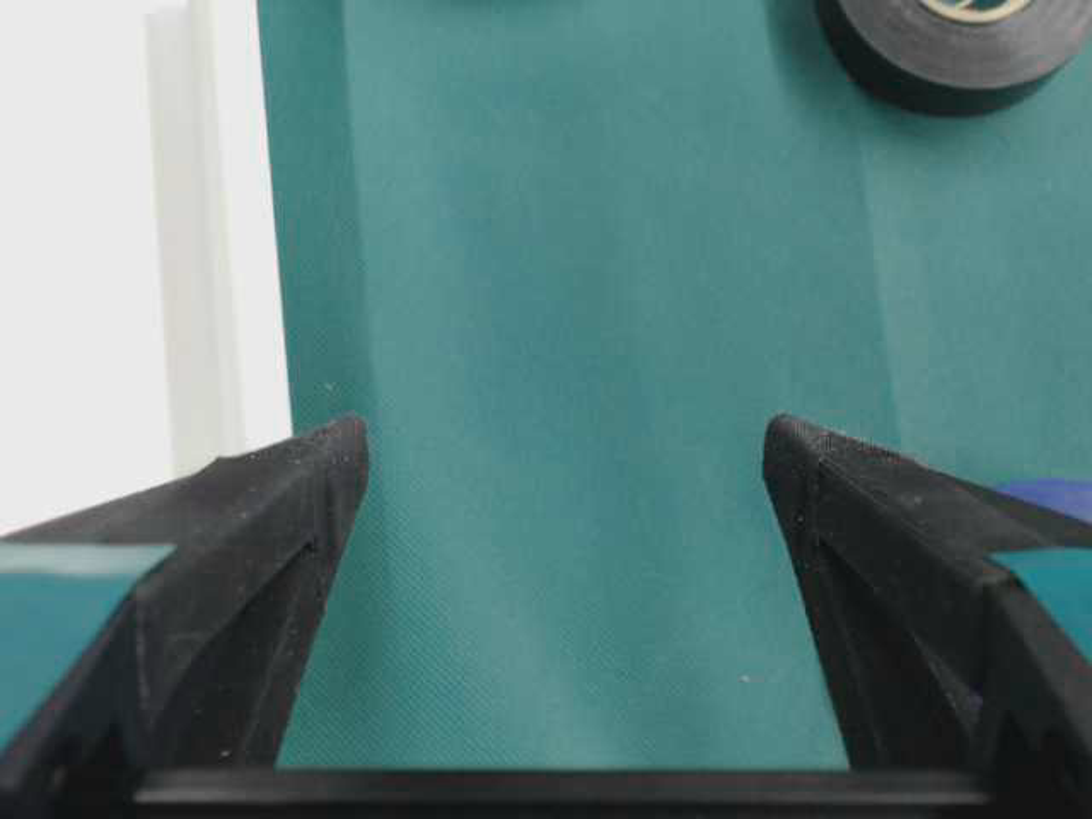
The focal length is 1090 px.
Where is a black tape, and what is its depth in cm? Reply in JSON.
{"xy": [947, 41], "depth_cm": 26.0}
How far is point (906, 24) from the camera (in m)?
0.261
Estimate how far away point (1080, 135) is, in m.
0.276
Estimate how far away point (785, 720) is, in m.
0.260
